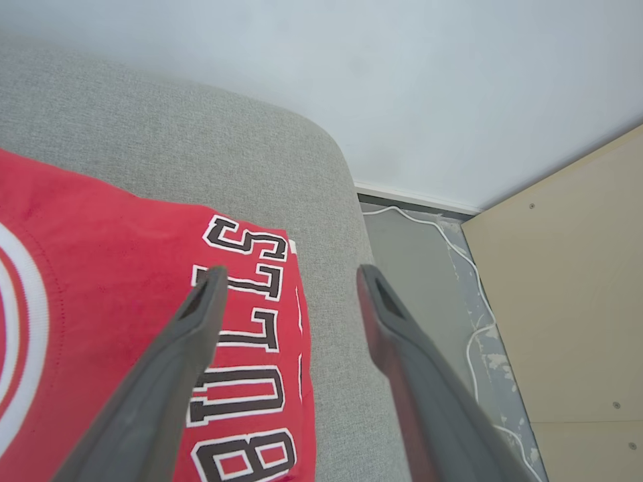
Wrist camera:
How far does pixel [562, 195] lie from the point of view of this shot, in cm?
79.5 cm
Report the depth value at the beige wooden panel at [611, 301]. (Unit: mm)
708 mm
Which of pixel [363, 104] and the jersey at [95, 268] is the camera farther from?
pixel [363, 104]
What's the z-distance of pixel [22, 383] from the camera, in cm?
12.5 cm
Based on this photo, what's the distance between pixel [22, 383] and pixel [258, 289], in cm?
12.1 cm
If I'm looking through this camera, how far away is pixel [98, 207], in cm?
17.1 cm
